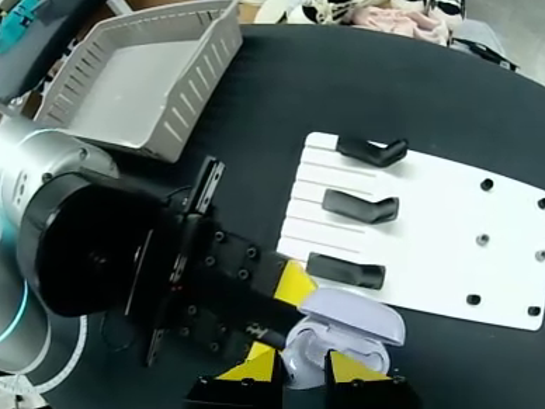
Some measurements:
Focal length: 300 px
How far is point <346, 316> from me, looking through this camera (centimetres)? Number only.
11.0
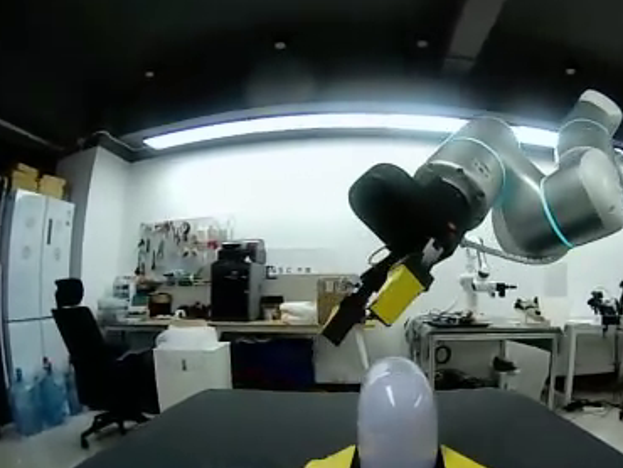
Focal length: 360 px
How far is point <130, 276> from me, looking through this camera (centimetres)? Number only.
351.3
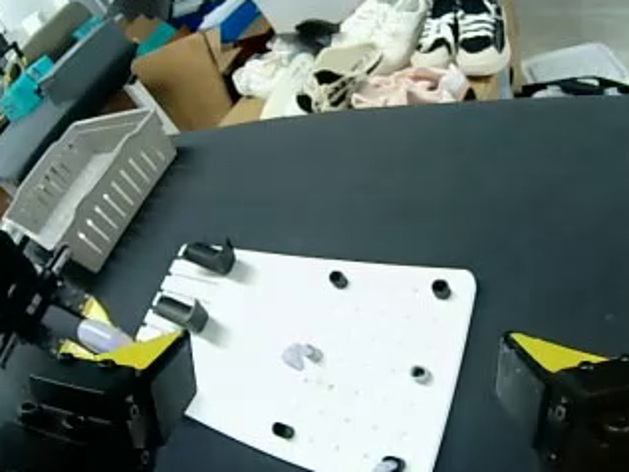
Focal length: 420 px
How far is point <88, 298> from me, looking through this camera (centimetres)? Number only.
32.3
